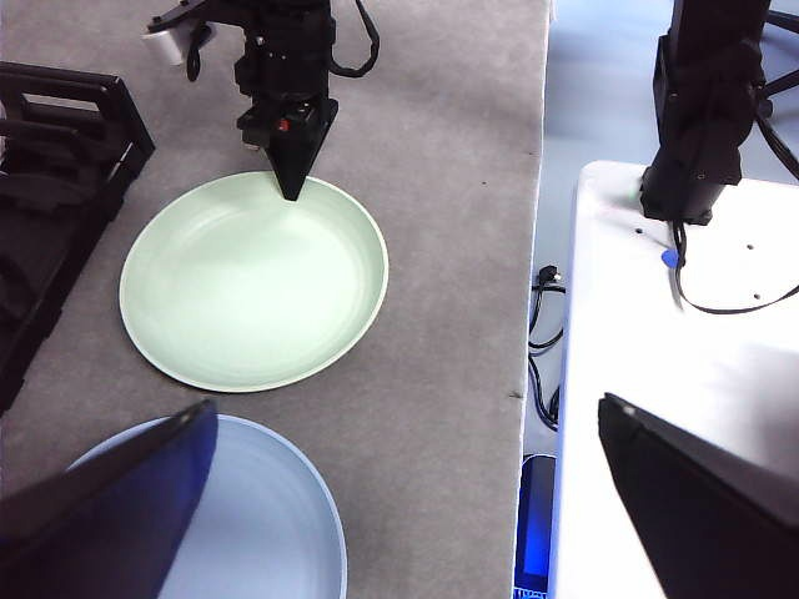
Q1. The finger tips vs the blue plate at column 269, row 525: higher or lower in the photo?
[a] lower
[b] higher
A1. b

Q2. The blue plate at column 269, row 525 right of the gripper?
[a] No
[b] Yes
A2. a

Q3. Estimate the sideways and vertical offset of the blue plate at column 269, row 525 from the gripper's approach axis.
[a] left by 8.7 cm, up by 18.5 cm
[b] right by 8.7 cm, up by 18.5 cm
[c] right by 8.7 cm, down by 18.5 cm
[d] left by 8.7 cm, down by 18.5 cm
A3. d

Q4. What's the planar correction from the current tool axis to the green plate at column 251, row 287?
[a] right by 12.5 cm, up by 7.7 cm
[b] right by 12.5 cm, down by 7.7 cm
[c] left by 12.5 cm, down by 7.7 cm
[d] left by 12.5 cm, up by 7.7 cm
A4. c

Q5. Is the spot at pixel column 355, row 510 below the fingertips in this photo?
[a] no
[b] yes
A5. b

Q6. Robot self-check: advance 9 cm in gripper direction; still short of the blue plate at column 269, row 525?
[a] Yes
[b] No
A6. a

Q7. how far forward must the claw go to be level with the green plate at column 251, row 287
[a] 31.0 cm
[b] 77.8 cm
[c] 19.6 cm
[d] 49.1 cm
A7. a

